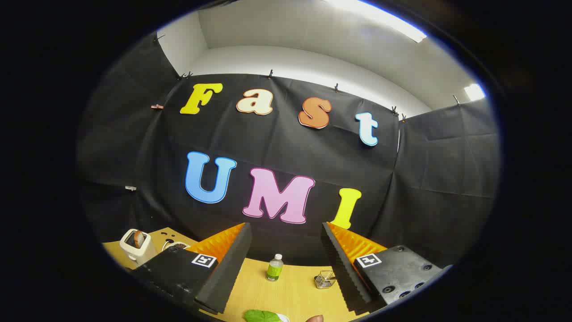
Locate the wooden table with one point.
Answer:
(272, 295)

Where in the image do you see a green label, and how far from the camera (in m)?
(274, 271), 0.457 m

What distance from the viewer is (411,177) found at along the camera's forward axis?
735 millimetres

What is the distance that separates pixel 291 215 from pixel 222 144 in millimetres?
589

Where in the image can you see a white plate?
(174, 245)

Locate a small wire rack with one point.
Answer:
[325, 280]

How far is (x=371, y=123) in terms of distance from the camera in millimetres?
854

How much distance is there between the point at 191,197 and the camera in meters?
0.712

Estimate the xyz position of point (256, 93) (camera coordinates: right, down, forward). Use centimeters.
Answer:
(-21.5, -53.7, 80.6)

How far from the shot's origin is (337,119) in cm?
82.8

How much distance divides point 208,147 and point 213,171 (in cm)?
16.5

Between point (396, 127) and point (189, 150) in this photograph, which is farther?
point (396, 127)

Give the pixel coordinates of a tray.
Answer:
[283,318]

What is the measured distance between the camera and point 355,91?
1035mm

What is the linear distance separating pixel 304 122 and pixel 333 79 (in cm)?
77.6

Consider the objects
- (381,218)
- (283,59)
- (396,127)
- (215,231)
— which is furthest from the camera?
(283,59)

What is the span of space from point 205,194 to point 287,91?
87.2 cm

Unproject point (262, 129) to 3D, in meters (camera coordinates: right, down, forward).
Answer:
(-0.153, -0.238, 0.779)

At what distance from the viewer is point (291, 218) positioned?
74.3cm

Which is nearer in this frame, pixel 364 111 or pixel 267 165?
pixel 267 165

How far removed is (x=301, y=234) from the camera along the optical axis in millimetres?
740

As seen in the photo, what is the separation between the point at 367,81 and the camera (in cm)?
116.6

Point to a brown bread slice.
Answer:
(139, 239)
